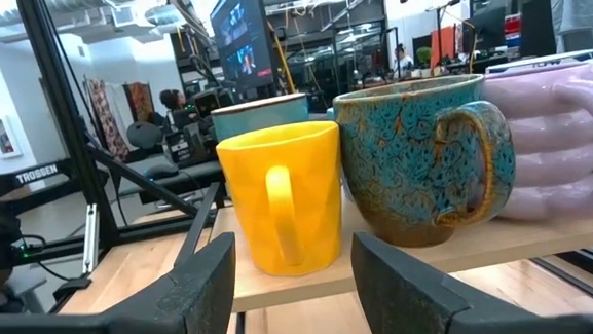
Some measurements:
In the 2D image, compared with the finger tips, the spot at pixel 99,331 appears lower.
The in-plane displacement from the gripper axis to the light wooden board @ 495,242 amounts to 14.9cm to the right and 6.1cm down.
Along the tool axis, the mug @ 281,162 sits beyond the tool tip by 9.9cm.
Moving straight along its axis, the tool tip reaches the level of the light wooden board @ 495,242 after 10.5cm.
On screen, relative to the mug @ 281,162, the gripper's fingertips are lower.
